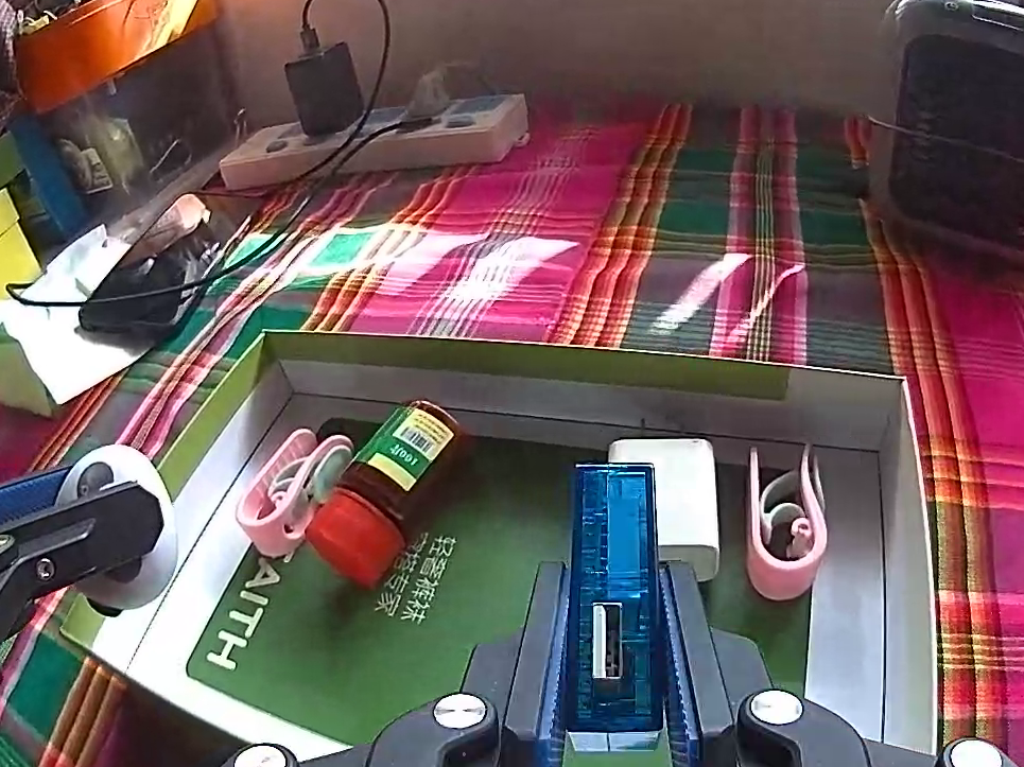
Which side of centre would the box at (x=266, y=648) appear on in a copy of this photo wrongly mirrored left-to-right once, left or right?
Right.

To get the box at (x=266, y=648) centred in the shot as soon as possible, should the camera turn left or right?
Left.

